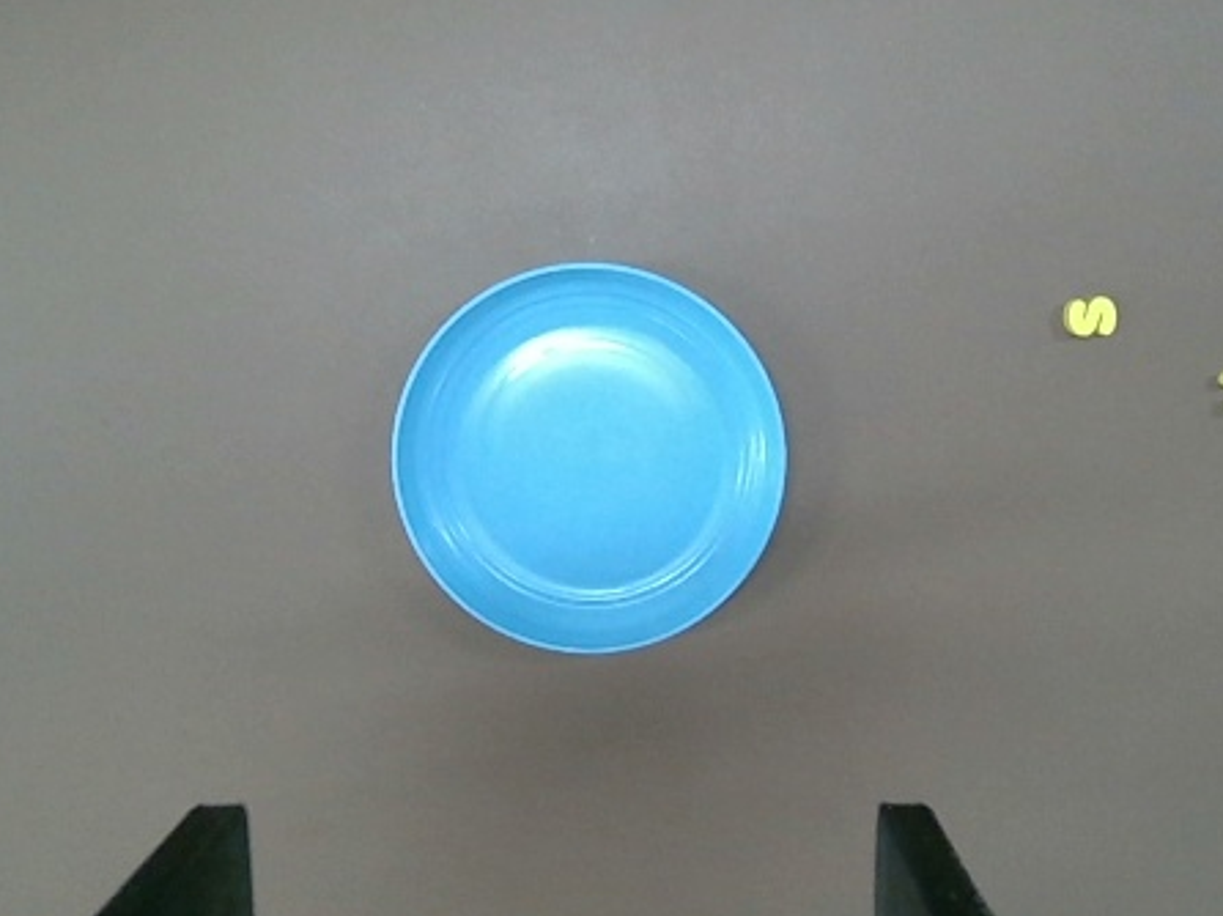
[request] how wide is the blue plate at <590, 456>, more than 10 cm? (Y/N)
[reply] Y
